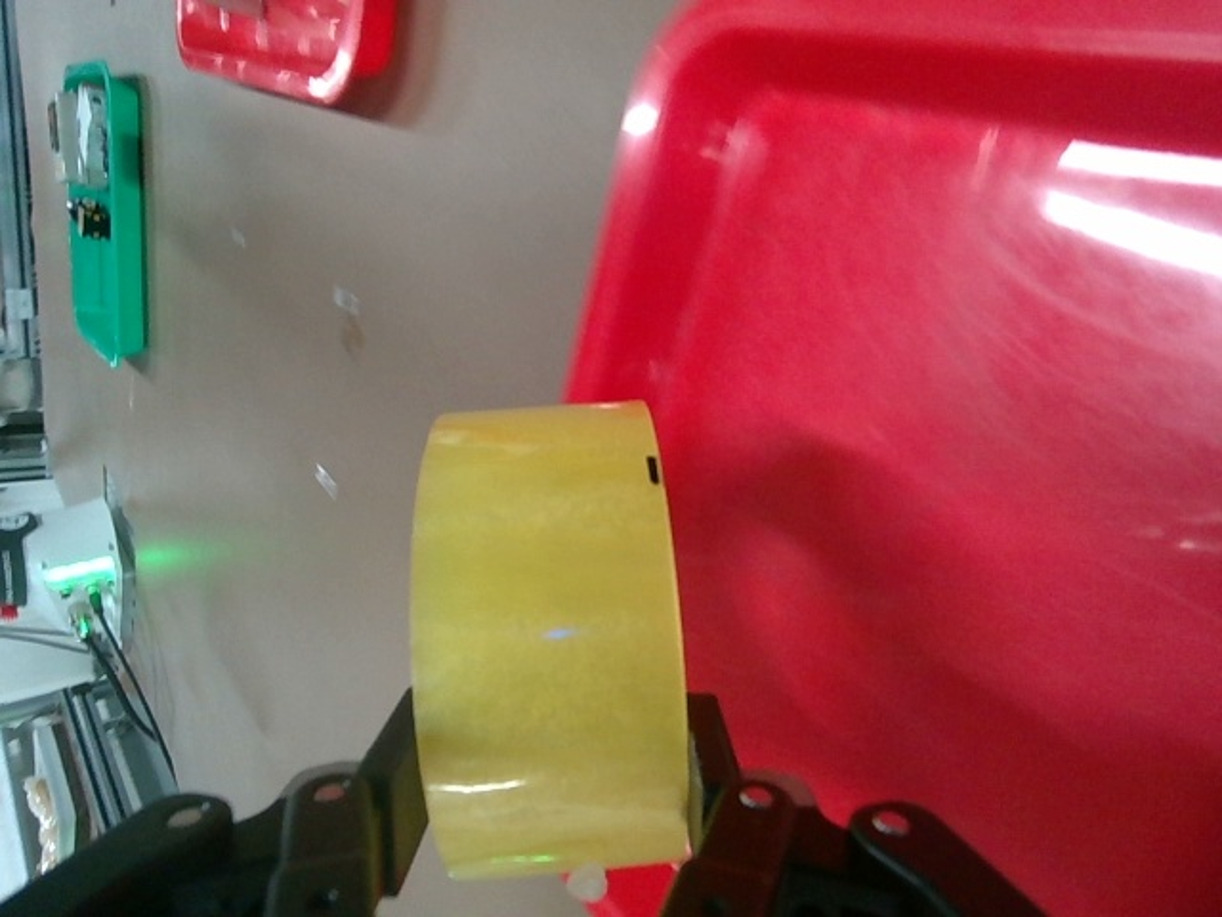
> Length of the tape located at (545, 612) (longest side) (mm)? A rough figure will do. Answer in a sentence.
From one end to the other, the tape located at (545, 612) is roughly 91 mm.
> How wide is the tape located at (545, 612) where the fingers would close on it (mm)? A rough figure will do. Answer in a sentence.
The breadth of the tape located at (545, 612) is about 47 mm.
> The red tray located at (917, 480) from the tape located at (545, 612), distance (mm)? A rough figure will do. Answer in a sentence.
The estimated distance from the tape located at (545, 612) to the red tray located at (917, 480) is 131 mm.
